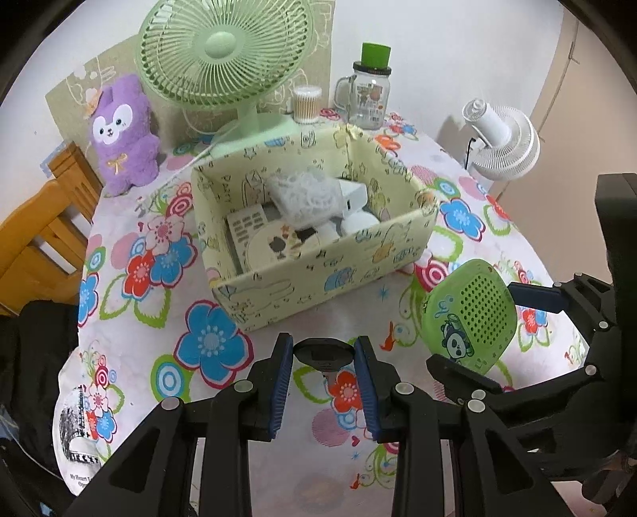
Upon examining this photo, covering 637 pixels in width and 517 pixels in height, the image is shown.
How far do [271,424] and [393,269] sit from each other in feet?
0.69

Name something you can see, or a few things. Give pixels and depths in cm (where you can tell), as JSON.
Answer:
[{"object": "wooden chair", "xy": [43, 230]}, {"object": "white fan", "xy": [505, 143], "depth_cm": 50.6}, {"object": "green lid", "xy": [376, 55]}, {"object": "cotton-swab jar", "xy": [306, 103], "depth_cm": 38.8}, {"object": "white charger", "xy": [352, 197], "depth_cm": 26.0}, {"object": "purple plush toy", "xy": [119, 131]}]

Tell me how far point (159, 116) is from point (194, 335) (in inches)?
17.25

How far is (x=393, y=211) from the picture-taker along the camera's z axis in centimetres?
24.8

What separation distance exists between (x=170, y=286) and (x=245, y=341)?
0.12 meters

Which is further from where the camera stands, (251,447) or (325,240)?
(325,240)

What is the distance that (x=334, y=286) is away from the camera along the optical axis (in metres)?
0.22

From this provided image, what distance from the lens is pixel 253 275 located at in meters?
0.15

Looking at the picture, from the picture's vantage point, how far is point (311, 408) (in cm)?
20.0

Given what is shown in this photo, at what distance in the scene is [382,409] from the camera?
0.07m

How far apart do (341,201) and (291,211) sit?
0.05 m

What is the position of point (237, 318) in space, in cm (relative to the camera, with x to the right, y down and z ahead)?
(-6.8, 3.4, 19.0)

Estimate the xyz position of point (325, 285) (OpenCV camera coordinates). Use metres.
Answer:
(0.004, 0.007, 0.205)

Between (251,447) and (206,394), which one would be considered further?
(206,394)

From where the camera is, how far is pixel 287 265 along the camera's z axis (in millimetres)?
157

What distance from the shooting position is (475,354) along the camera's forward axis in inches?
5.22

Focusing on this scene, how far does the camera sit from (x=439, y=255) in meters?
0.28

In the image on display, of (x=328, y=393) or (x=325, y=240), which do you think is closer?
(x=328, y=393)
